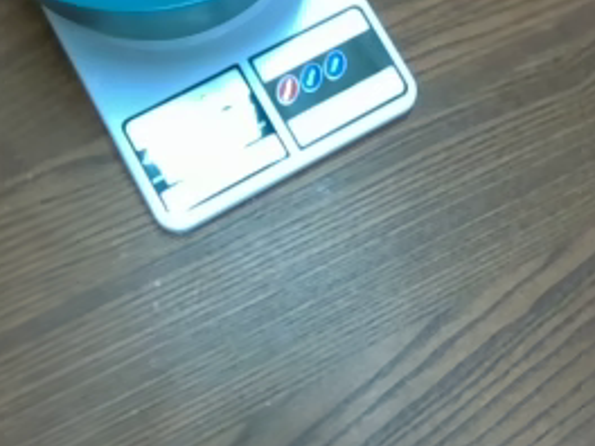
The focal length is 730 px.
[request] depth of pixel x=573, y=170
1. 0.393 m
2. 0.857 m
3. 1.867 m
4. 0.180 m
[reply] 1.
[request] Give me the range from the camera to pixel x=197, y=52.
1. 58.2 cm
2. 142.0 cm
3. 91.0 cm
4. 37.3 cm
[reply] 4.
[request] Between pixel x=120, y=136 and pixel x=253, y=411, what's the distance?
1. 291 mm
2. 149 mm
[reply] 2.
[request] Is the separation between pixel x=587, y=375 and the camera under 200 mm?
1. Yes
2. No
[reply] 2.
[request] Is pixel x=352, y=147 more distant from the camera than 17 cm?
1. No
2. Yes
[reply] 2.
